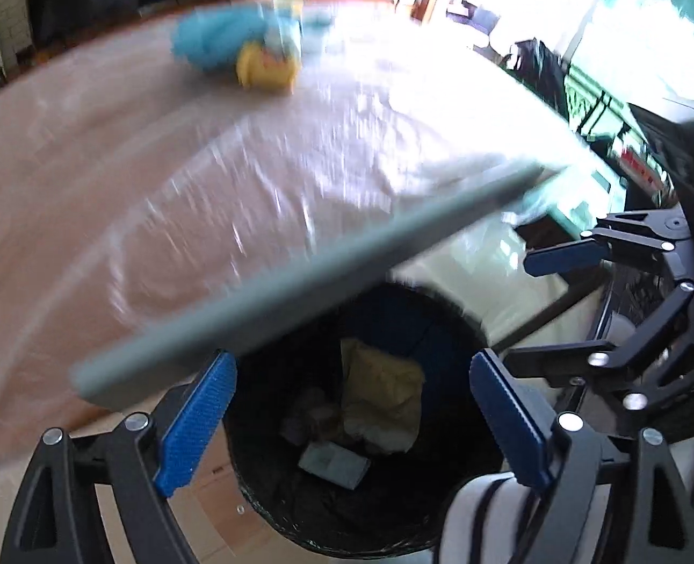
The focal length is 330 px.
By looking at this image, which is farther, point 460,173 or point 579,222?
point 579,222

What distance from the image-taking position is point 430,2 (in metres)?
1.80

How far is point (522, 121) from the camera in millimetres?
277

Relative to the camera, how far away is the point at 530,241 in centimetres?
73.5

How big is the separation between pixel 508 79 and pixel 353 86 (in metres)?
0.28

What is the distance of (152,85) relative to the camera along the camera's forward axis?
19.6cm

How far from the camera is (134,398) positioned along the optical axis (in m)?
0.09

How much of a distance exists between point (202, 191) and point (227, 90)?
11.1 centimetres

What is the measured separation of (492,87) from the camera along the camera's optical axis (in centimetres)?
31.3

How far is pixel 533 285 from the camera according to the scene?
1187mm

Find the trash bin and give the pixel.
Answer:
(354, 520)

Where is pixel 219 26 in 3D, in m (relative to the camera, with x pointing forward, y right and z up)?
(0.173, -0.093, 0.184)

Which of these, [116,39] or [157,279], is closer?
[157,279]

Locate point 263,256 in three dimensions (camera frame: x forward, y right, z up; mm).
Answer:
(137, -35, 11)

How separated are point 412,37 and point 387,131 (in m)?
0.29

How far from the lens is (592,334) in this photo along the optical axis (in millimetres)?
955

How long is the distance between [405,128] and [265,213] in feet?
0.41

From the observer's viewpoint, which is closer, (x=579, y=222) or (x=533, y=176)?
(x=533, y=176)
